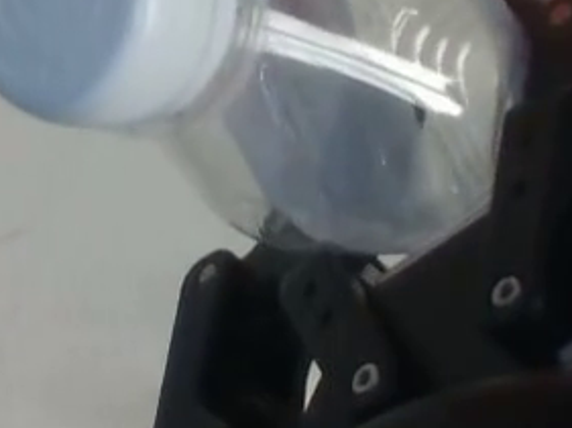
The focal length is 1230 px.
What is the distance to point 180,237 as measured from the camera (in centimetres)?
56.8

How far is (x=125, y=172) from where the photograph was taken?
52.9 cm

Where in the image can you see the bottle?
(328, 100)

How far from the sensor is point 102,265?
0.55 m

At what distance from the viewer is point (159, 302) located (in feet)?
1.92

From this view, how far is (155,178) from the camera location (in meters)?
0.54

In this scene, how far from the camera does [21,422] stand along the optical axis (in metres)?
0.58
